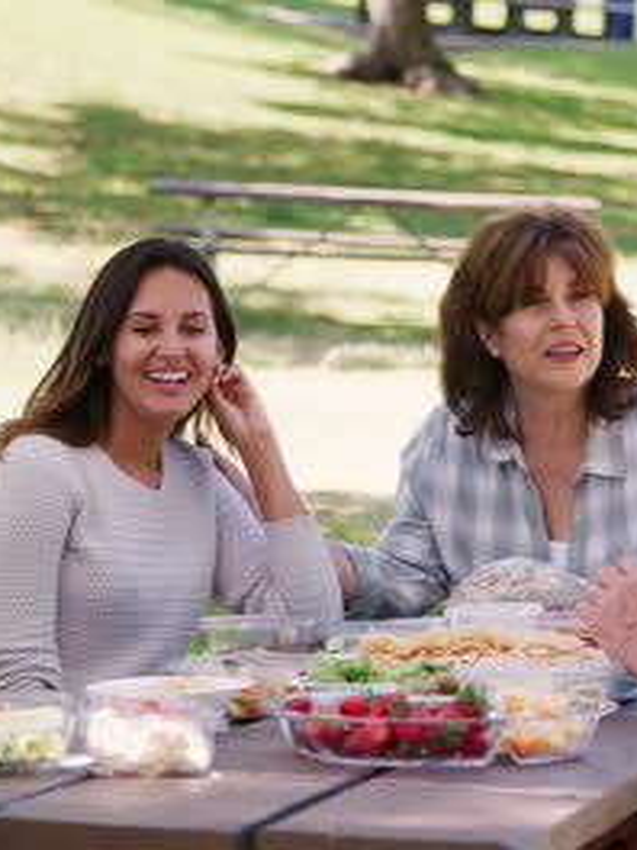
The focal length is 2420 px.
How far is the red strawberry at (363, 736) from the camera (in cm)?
320.1
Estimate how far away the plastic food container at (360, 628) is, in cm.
426.2
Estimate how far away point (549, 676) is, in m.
3.65
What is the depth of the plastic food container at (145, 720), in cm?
314.8
